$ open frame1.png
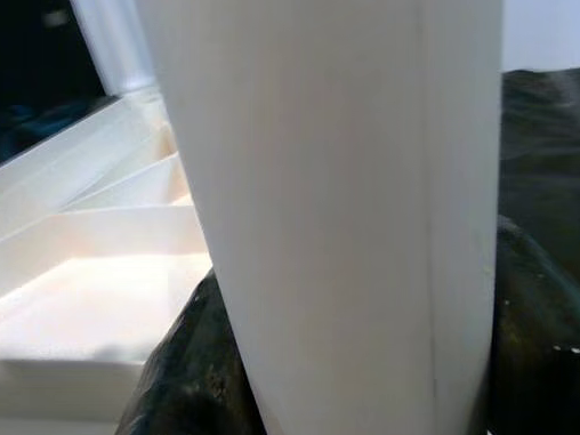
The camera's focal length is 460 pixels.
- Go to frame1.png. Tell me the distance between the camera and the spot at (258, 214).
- Somewhere near 2.1 inches.
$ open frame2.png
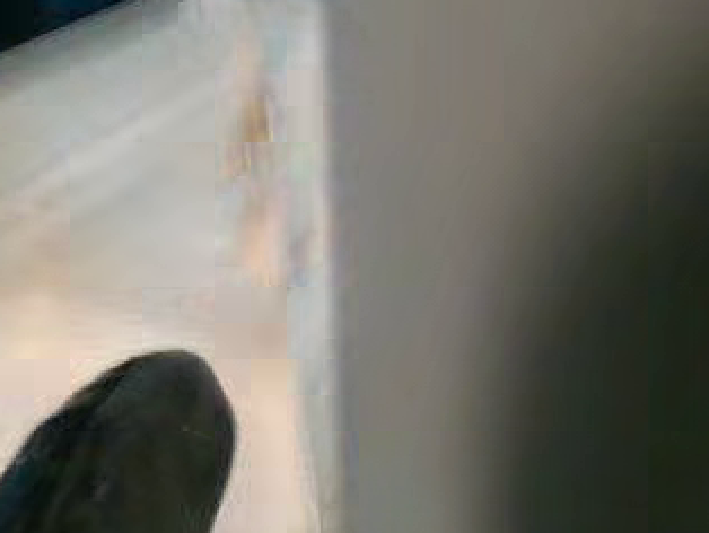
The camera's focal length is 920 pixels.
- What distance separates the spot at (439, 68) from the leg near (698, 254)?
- Straight line: 0.8 inches.
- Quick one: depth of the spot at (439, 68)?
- Somewhere near 2.2 inches.
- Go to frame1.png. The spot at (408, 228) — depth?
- It's about 2.0 inches away.
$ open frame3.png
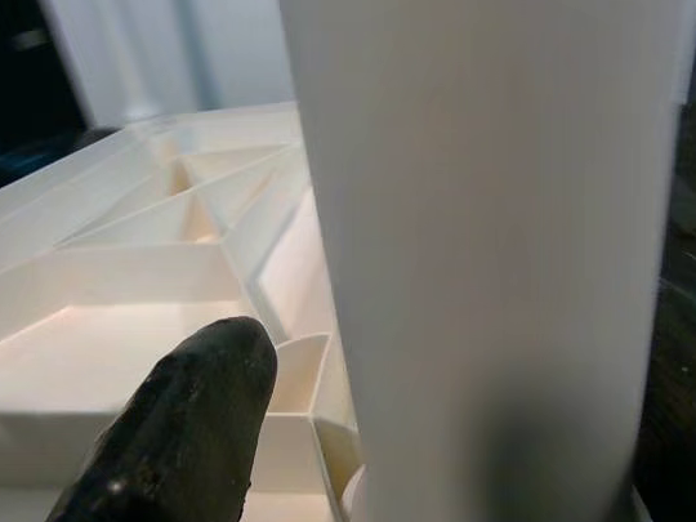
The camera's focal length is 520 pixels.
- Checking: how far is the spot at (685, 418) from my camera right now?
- 2.3 inches, roughly.
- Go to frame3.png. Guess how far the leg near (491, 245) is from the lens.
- 2.2 inches or so.
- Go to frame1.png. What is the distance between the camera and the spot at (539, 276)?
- It's roughly 2.3 inches from the lens.
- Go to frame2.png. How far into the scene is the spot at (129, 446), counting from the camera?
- Roughly 2.9 inches.
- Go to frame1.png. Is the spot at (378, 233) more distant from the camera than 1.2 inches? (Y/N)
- Y
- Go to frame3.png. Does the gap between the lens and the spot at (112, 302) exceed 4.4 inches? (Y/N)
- Y
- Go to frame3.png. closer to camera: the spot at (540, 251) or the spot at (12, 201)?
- It looks like the spot at (540, 251) is nearer.
